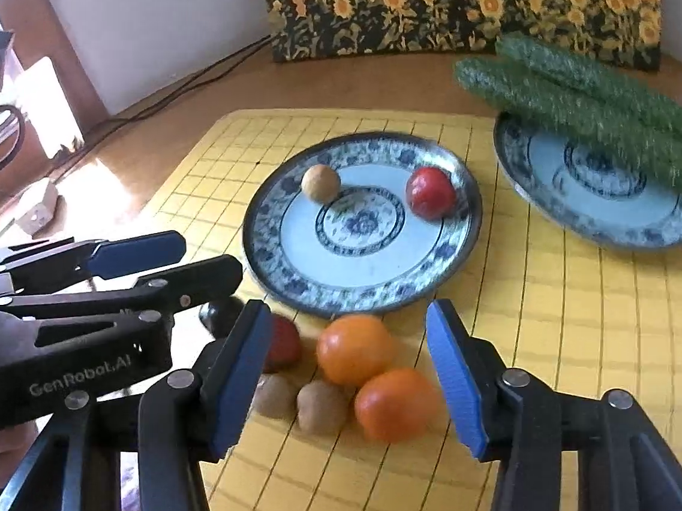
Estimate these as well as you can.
<question>Pushing the long bumpy green gourd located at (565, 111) in a straight line until it touches the small red fruit located at (432, 197): which way does the long bumpy green gourd travel in the camera's view, right or left?</question>
<answer>Left</answer>
<question>To stop the small red fruit located at (432, 197) from being pushed sideways into the long bumpy green gourd, which side of the small red fruit located at (432, 197) should a stopper go on, left or right, as the camera sees it?</question>
<answer>Right</answer>
<question>If this photo were turned upside down, which would then appear lower in it: the long bumpy green gourd or the small red fruit located at (432, 197)?</question>
<answer>The long bumpy green gourd</answer>
